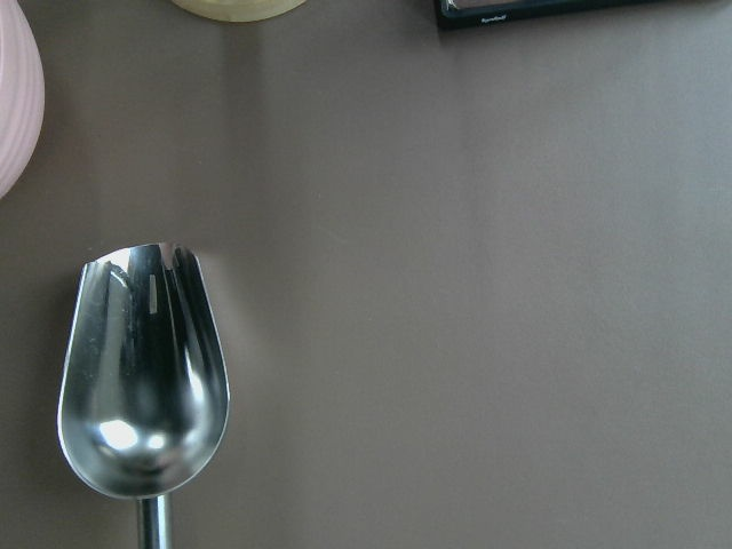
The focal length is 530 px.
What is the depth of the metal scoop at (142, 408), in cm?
30.2
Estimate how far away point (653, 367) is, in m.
0.340
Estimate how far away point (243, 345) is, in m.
0.339
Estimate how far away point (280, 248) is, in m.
0.340
